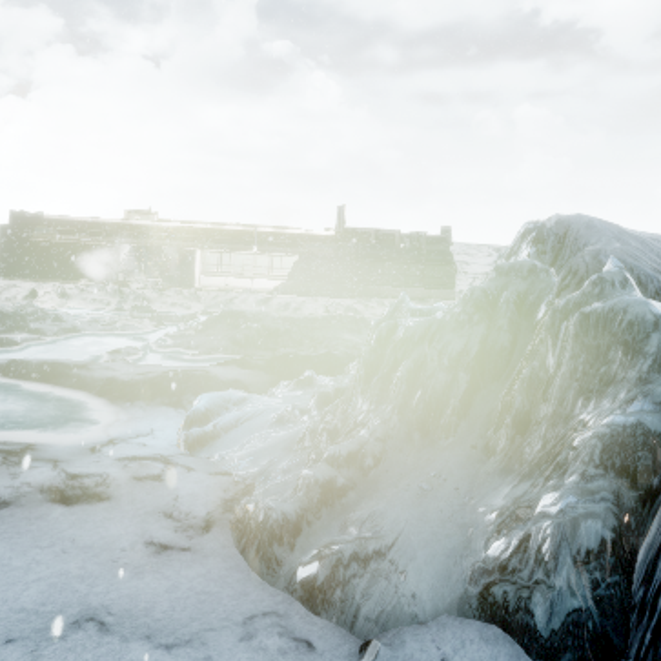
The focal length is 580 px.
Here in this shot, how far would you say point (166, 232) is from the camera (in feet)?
135

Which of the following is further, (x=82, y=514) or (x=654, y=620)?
(x=82, y=514)

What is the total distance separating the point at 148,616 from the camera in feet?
23.0

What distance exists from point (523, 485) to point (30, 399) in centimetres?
1336

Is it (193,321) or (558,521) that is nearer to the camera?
(558,521)

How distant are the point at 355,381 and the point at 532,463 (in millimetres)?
3298

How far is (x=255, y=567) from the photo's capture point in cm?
824

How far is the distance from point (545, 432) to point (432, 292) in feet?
117

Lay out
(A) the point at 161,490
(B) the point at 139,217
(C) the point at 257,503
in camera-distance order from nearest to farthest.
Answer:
(C) the point at 257,503 → (A) the point at 161,490 → (B) the point at 139,217

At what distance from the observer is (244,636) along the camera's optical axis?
6.89m

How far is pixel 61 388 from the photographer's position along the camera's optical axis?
16.2 meters

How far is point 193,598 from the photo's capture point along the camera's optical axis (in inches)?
296

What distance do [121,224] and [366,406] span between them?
3650 cm

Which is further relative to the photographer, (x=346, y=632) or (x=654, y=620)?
(x=346, y=632)

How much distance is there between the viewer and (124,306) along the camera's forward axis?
113 feet

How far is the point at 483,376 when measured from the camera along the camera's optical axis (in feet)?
29.6

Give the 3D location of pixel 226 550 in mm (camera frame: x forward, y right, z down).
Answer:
(8612, -1521, 3039)

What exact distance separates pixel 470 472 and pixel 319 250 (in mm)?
34575

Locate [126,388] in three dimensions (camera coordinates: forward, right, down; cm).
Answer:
(1601, -573, 159)

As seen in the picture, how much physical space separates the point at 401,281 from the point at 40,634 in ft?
123

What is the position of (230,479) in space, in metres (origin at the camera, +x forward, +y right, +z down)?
(10.49, -1.81, 2.54)

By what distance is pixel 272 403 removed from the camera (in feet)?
45.5

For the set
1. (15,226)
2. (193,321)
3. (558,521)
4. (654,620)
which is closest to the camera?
(654,620)
